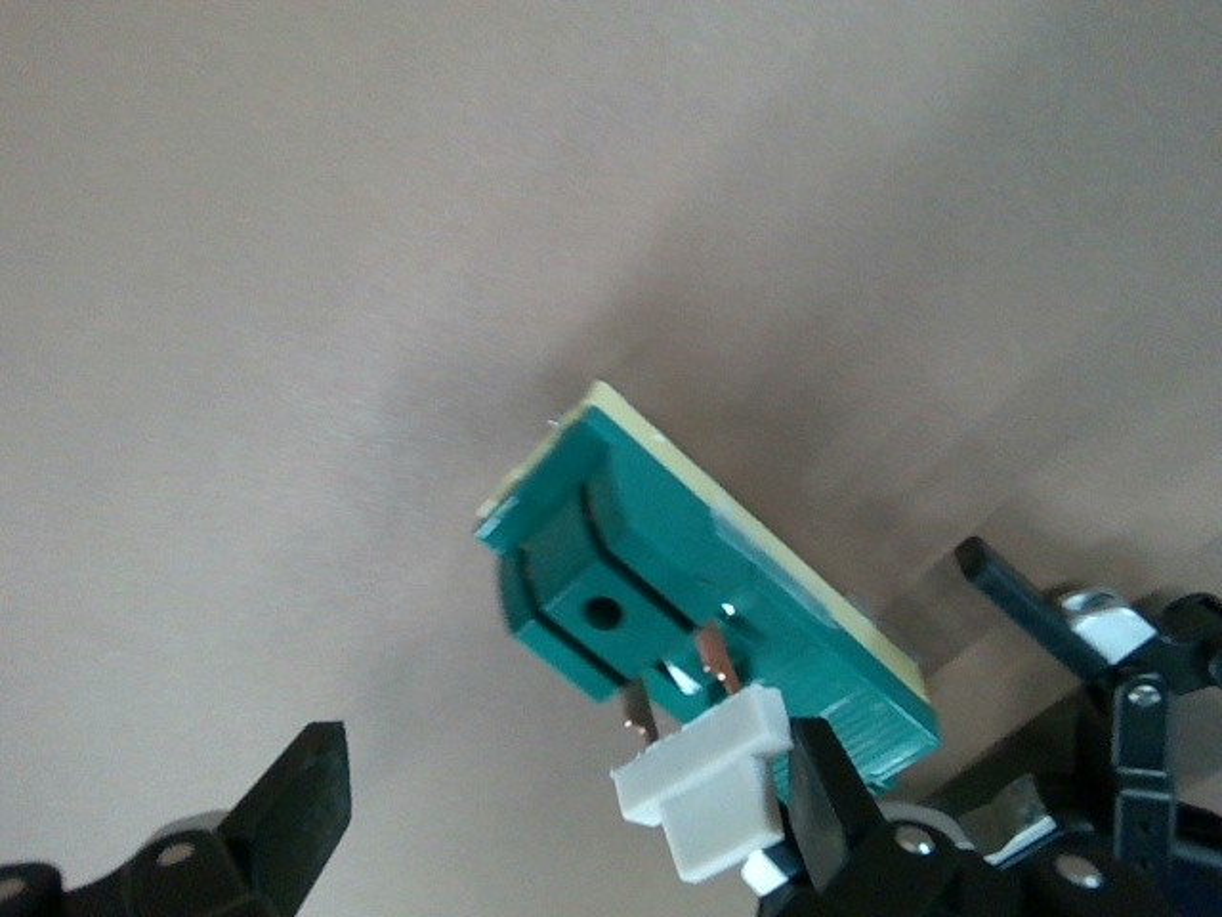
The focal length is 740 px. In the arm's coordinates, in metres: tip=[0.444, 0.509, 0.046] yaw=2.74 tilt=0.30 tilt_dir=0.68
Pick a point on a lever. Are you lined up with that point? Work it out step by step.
Lever: pixel (711, 803)
Spot straight below the gripper: (598, 613)
Offset right in the image: about 0.032 m
Offset up in the image: about 0.002 m
Image right, in the arm's axes = (cos(yaw), sin(yaw)) = (cos(2.74), sin(2.74)) = (-0.920, 0.391)
Image up, in the arm's axes = (-sin(yaw), cos(yaw)) = (-0.391, -0.920)
Move = offset right * image right + offset up * image up = 0.032 * (-0.920, 0.391) + 0.002 * (-0.391, -0.920) = (-0.030, 0.011) m
Goal = tip + move = (0.444, 0.509) + (-0.030, 0.011) = (0.414, 0.520) m
Length of the move = sqrt((-0.030)^2 + 0.011^2) = 0.032 m
Lined up (within 0.02 m)? 0.032 >= 0.02, so no
